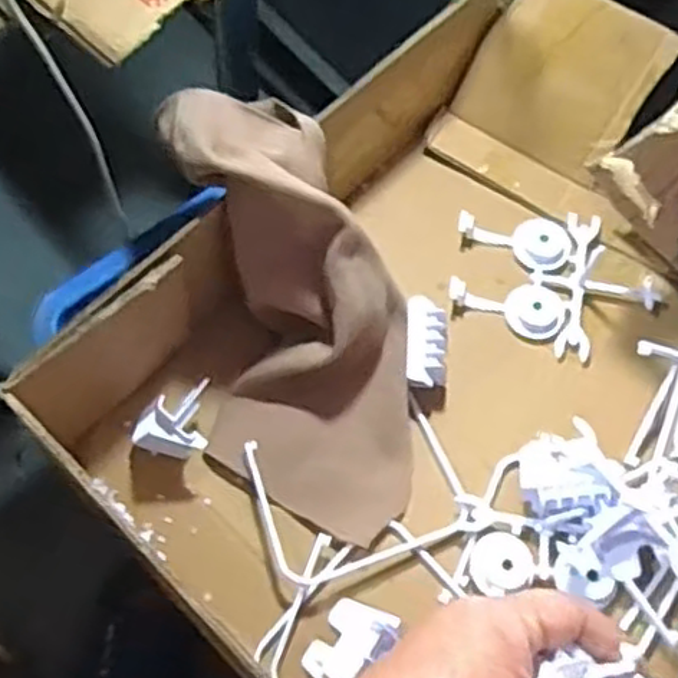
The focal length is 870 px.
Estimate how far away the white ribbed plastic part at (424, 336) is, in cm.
60.7
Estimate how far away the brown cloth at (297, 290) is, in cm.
56.0
